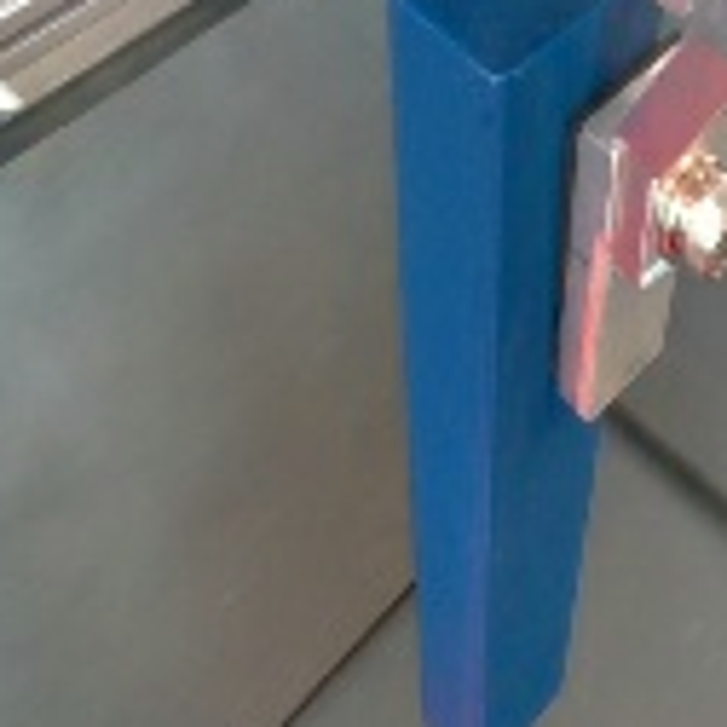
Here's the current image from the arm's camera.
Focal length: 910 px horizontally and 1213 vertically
The surface at (106, 95) is how far from the surface at (452, 31)? Use a full sentence.
Measured in 3D, the distance from the surface at (452, 31) to the surface at (106, 95) is 30.8 centimeters.
When you look at this picture and think about how far things are from the camera, which would you say is nearer, the surface at (452, 31) or the surface at (164, 72)? Use a full sentence.
The surface at (452, 31) and the surface at (164, 72) differ in depth, and the closer of them is the surface at (452, 31).
how about the surface at (447, 614), is it farther than 8.6 centimeters from the camera
True or false?
True.
What's the z-distance of the surface at (106, 95) from the camera? Use a full sentence.
The surface at (106, 95) sits 39.6 centimeters from the camera.
